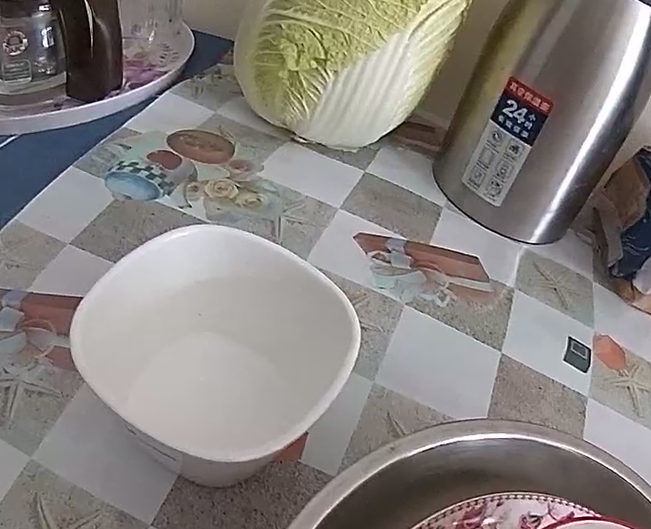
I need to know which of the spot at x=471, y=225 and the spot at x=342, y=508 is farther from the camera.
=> The spot at x=471, y=225 is further away.
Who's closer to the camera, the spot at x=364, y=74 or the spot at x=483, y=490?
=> The spot at x=483, y=490 sits closer.
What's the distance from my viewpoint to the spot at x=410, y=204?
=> About 42.1 cm from the camera.
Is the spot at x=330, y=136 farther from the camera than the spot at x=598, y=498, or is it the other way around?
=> I think the spot at x=330, y=136.
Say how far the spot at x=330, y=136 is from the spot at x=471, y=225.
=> 12.7 cm
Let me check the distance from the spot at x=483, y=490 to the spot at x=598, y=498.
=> Close to 6.4 cm.
